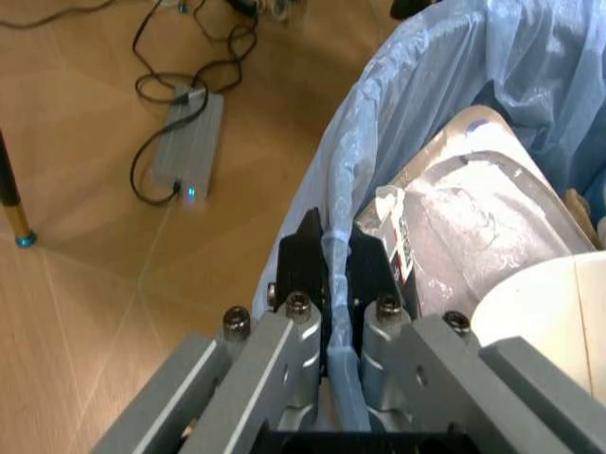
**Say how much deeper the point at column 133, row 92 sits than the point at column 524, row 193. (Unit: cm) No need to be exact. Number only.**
71

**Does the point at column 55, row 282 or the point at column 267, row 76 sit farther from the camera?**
point at column 267, row 76

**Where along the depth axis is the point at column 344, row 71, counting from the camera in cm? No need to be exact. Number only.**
118

